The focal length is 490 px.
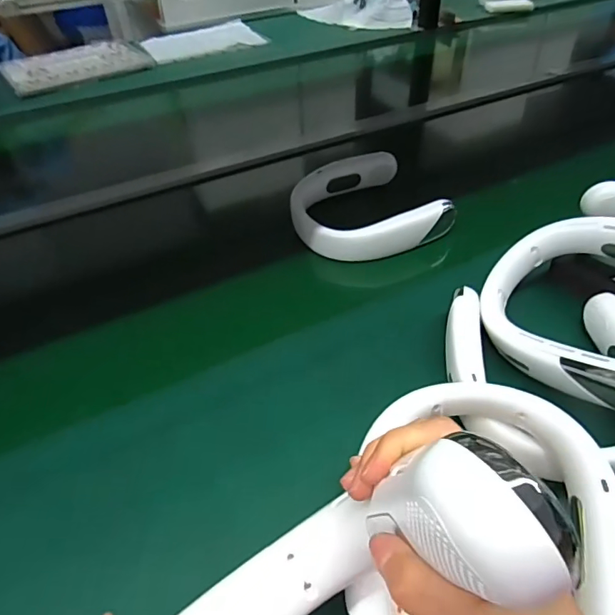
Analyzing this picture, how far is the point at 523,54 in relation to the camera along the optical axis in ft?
6.83

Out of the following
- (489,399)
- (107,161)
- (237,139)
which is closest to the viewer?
(489,399)

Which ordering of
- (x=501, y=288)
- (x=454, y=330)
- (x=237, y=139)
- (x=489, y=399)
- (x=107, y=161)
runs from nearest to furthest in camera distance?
(x=489, y=399) < (x=454, y=330) < (x=501, y=288) < (x=107, y=161) < (x=237, y=139)

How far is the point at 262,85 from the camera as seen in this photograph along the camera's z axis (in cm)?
158.6

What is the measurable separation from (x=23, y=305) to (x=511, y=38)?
6.987ft

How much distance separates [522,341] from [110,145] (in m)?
1.31

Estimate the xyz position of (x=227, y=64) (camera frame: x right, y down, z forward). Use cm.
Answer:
(-21.4, -65.6, 133.6)

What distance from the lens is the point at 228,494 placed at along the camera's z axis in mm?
431

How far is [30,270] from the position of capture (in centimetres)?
163.9

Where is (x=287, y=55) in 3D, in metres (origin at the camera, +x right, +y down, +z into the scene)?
(-0.056, -0.707, 1.384)

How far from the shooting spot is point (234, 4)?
1.50 m

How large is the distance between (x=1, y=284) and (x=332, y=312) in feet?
4.74

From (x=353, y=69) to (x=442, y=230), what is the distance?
1.26 meters

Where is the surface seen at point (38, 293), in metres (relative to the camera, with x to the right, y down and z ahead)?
(-0.908, -0.046, 1.668)

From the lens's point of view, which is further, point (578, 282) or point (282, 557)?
point (578, 282)

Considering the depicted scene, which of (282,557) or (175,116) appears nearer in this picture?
(282,557)

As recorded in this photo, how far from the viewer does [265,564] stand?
278 millimetres

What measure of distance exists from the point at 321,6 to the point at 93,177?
89.8cm

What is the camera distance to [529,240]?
539 millimetres

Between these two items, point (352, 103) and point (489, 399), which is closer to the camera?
point (489, 399)

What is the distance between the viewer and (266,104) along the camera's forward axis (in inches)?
65.29

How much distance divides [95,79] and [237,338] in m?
0.97

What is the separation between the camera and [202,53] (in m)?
1.29
